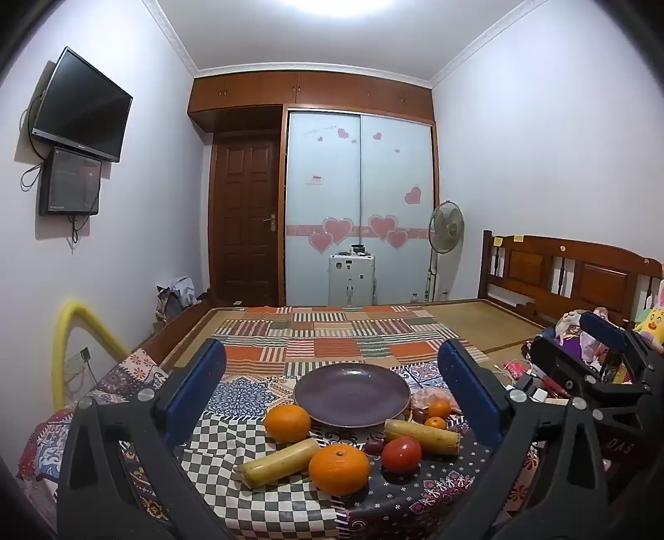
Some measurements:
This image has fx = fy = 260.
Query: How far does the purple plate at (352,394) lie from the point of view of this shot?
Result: roughly 0.40 meters
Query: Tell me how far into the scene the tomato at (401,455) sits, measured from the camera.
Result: roughly 0.22 meters
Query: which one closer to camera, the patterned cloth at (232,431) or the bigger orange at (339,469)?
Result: the bigger orange
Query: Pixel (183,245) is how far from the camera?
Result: roughly 2.23 meters
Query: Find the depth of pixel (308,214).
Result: roughly 2.28 meters
